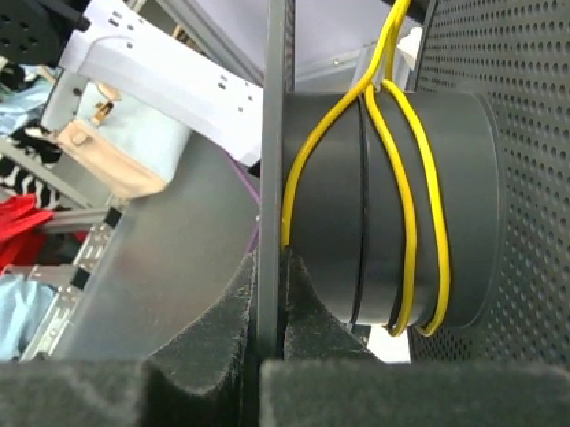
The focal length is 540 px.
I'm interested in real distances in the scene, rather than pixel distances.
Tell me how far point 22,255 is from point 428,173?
3.388 ft

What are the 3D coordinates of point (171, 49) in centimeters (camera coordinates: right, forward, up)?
(-9.8, 46.4, 14.2)

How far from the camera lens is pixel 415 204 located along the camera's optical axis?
152 millimetres

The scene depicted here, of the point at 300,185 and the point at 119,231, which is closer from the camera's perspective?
the point at 300,185

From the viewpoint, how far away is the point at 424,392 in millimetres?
33

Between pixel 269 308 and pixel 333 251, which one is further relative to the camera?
pixel 333 251

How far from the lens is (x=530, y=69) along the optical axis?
0.139 metres

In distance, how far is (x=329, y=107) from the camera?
158 mm

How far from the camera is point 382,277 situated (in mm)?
156

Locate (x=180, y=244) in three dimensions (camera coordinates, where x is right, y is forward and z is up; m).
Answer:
(-0.149, 0.775, -0.043)

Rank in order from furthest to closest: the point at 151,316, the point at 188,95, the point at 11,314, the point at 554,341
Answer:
the point at 11,314, the point at 151,316, the point at 188,95, the point at 554,341

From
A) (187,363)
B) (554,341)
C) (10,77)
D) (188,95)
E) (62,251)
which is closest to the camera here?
(187,363)

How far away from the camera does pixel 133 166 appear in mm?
838

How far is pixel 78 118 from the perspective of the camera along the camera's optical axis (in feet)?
2.555

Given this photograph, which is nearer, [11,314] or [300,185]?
[300,185]

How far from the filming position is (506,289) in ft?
0.489

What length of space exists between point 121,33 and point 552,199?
1.296ft

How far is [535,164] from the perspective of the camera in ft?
0.452

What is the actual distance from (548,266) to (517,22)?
67 millimetres

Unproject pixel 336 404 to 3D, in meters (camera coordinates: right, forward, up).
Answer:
(0.003, 0.033, -0.012)

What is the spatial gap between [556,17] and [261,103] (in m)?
0.392

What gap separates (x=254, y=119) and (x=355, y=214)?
1.169 feet

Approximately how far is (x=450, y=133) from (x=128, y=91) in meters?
0.378
